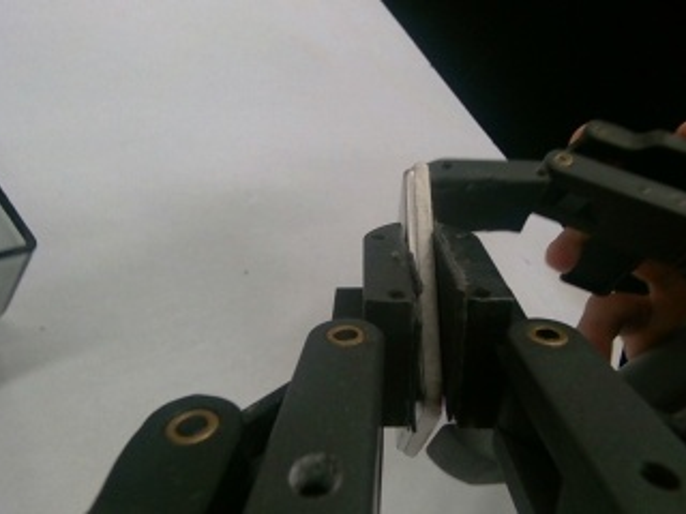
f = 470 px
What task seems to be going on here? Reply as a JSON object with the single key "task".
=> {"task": "passing a thin, flat object between two grippers"}
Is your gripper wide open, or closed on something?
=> Closed on something
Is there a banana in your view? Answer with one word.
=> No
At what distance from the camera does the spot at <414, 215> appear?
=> around 11.1 cm
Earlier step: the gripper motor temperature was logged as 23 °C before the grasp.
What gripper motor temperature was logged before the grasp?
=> 23 °C
